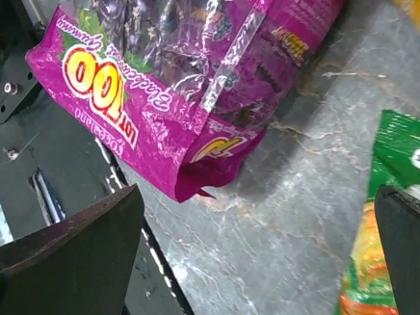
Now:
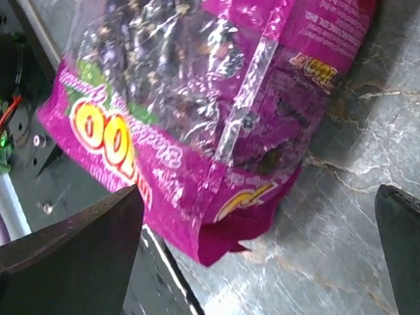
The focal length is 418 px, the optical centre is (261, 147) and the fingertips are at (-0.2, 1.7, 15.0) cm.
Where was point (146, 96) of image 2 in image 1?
[144, 48]
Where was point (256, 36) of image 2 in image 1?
[247, 7]
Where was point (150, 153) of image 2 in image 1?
[142, 97]
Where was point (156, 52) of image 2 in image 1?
[158, 10]
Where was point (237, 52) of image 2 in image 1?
[227, 20]
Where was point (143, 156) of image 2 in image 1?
[133, 100]
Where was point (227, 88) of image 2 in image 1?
[218, 47]
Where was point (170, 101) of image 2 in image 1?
[165, 53]
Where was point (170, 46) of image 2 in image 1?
[172, 7]
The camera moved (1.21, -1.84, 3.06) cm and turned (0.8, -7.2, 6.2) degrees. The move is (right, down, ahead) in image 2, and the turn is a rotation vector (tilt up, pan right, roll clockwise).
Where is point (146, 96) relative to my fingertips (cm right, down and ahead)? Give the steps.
In image 1: (144, 48)
Lens distortion: small
Without the rotation = (144, 48) rotated by (-0.8, 7.2, -6.2) degrees = (190, 67)
Shift in x = 190 - 146 = 44 px
Pixels from centre = 190 - 261 = -71 px
Depth = (focal length · move right - pixels from centre · move ahead) / shift = (418 · 1.21 - (-71) · 3.06) / 44 = (505.78 - (-217.26)) / 44 = 723.04 / 44 = 16.4 cm
Right of the camera = (x - centre x) · depth / focal length = (146 - 261) · 16.4 / 418 = -4.5 cm
Down from the camera = (y - centre y) · depth / focal length = (96 - 147) · 16.4 / 418 = -2.0 cm
Offset = (right, down, depth) - fingertips = (-4.5, -2.0, 16.4) - (-0.2, 1.7, 15.0) = (-4.3, -3.7, 1.4) cm
Between the fingers? no
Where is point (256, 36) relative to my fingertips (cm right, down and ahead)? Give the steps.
In image 1: (247, 7)
Lens distortion: small
Without the rotation = (247, 7) rotated by (-0.8, 7.2, -6.2) degrees = (285, 13)
Shift in x = 285 - 256 = 29 px
Pixels from centre = 285 - 261 = 24 px
Depth = (focal length · move right - pixels from centre · move ahead) / shift = (418 · 1.21 - 24 · 3.06) / 29 = (505.78 - 73.44) / 29 = 432.34 / 29 = 14.9 cm
Right of the camera = (x - centre x) · depth / focal length = (256 - 261) · 14.9 / 418 = -0.2 cm
Down from the camera = (y - centre y) · depth / focal length = (36 - 147) · 14.9 / 418 = -4.0 cm
Offset = (right, down, depth) - fingertips = (-0.2, -4.0, 14.9) - (-0.2, 1.7, 15.0) = (0.0, -5.7, -0.1) cm
Between the fingers? no
